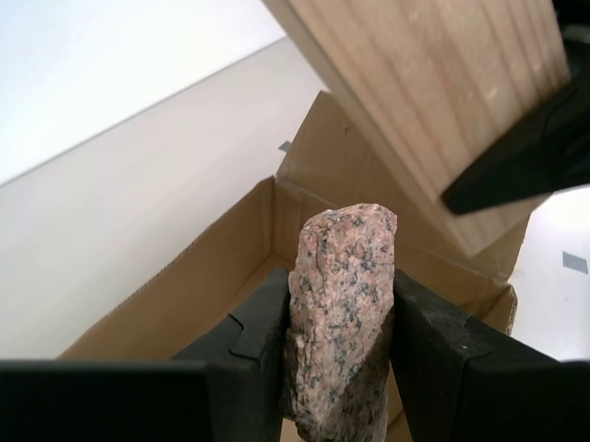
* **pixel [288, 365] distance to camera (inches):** 3
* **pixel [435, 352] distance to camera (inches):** 3
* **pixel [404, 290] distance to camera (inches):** 3
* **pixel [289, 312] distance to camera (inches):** 3
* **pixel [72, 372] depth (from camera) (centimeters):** 3
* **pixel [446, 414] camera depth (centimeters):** 6
